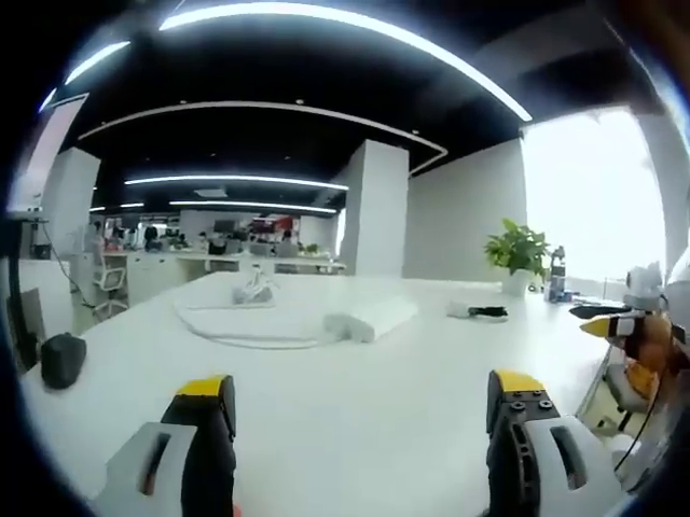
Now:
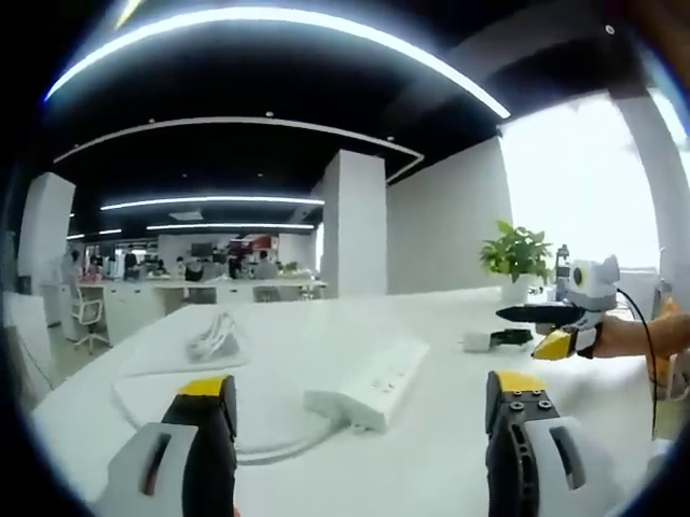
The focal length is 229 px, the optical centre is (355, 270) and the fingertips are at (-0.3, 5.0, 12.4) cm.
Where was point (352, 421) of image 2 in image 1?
[352, 335]
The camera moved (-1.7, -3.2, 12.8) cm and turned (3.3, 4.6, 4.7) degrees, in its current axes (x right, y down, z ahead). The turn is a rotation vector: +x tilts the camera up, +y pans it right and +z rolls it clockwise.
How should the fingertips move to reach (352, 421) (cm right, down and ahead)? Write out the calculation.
Match in image 1: (352, 335)
Lens distortion: too large to triangulate
Estimated depth ≈ 19.0 cm
Right of the camera ≈ -0.3 cm
Down from the camera ≈ 15.0 cm
Offset = (right, down, depth) − fingertips = (-0.3, 15.0, 19.0) − (-0.3, 5.0, 12.4) = (0.0, 10.0, 6.6) cm
Is that point where the fingertips would close? no
